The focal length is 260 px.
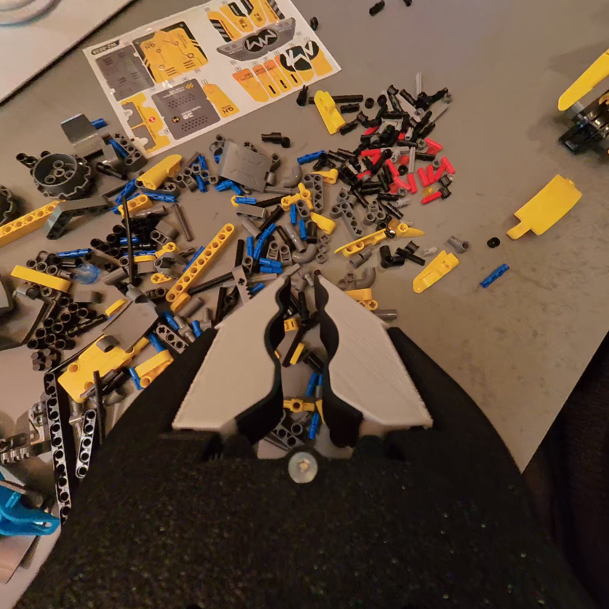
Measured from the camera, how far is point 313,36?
236 mm

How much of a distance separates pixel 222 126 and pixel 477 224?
224 millimetres

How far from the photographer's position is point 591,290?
19.3 cm

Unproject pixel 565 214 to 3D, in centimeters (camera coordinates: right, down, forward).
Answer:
(20.9, -7.2, 20.5)

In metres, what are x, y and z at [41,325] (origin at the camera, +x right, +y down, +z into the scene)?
(-0.184, 0.015, 0.179)

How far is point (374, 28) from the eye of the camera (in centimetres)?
23.9

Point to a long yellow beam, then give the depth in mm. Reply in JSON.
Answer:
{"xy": [201, 262], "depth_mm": 189}

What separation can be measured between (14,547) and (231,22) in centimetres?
42.6

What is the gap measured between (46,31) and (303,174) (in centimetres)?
26.4

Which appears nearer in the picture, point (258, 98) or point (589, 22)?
point (258, 98)

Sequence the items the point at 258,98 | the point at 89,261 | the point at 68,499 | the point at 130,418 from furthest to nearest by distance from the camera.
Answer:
the point at 258,98, the point at 89,261, the point at 68,499, the point at 130,418

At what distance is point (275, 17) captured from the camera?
0.786 ft

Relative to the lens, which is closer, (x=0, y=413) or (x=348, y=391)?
(x=348, y=391)

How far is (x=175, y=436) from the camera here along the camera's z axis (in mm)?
61

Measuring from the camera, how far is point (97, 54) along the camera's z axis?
0.23 meters

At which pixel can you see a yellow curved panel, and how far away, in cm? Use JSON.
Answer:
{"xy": [545, 207], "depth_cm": 19.1}

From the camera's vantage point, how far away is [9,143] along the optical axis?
20.8 cm

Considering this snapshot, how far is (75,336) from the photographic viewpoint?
0.589 ft

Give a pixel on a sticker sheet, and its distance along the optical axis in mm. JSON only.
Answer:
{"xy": [211, 76], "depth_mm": 225}

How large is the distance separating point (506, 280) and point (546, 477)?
0.19 m
